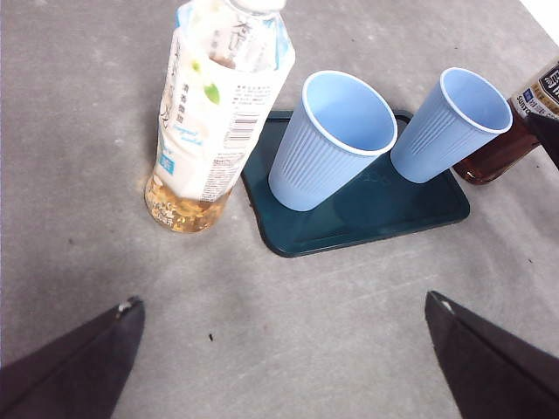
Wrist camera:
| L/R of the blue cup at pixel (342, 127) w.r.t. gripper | Right |
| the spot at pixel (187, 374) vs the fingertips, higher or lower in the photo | Lower |
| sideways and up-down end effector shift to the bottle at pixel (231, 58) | Left: 29 millimetres, up: 72 millimetres |
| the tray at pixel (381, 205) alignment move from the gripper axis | Right: 105 millimetres, down: 78 millimetres |
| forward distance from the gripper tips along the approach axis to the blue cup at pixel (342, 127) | 269 millimetres |
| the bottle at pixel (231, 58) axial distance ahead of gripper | 119 millimetres |
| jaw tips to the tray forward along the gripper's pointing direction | 308 millimetres |
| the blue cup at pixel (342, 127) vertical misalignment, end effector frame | Up: 14 millimetres |
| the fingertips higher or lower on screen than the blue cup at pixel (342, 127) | Lower |
